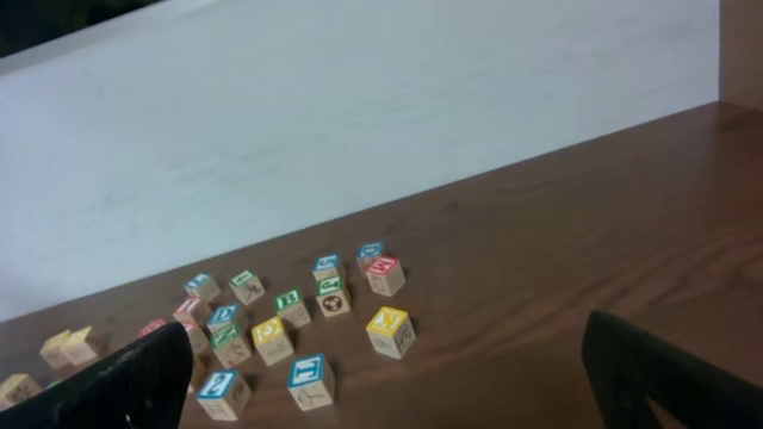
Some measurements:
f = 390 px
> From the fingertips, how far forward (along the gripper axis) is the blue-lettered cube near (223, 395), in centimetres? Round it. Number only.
16
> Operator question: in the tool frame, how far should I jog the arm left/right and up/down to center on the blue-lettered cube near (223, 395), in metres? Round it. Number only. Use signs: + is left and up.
[0.13, -0.21]
